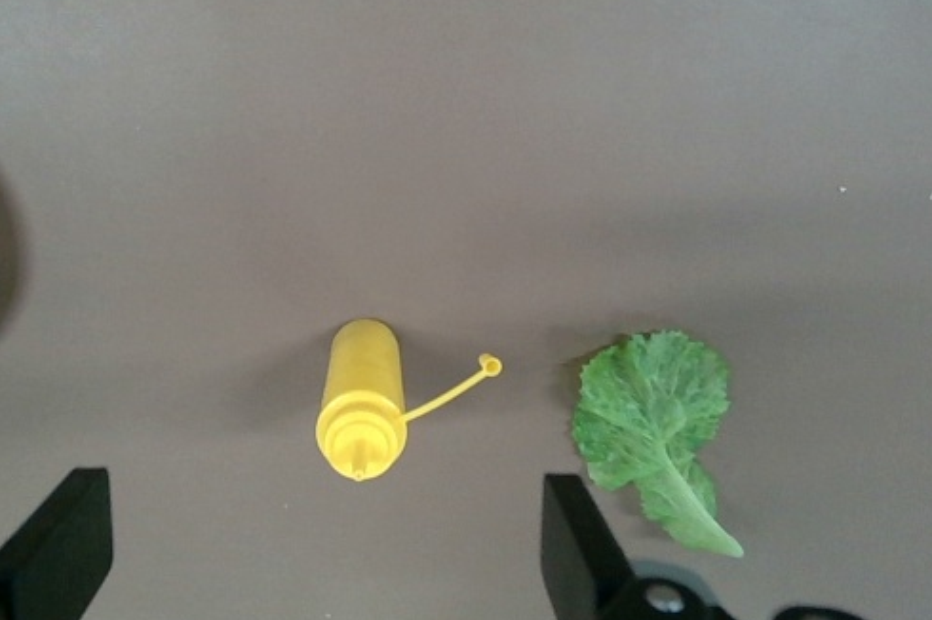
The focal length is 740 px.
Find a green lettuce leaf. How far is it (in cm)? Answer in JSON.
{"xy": [653, 390], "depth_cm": 51.1}
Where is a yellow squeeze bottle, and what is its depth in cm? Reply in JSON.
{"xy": [362, 419], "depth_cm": 37.5}
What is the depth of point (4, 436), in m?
0.529
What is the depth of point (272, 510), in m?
0.542
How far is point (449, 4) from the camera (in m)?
0.482
